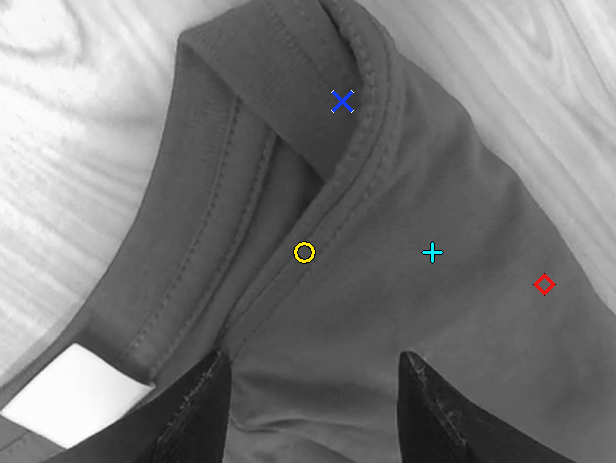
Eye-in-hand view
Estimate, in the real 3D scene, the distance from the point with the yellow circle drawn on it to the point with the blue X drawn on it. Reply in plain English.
Looks like 3.4 cm.
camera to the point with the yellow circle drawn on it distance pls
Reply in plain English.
The point with the yellow circle drawn on it sits about 13.9 cm away.
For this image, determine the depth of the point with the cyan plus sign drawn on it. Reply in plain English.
Looks like 14.5 cm.
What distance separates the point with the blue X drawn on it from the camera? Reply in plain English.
It's 12.9 cm away.
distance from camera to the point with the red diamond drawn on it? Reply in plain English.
I'd say 15.4 cm.
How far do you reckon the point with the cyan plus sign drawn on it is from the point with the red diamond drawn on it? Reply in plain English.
Roughly 3.3 cm.
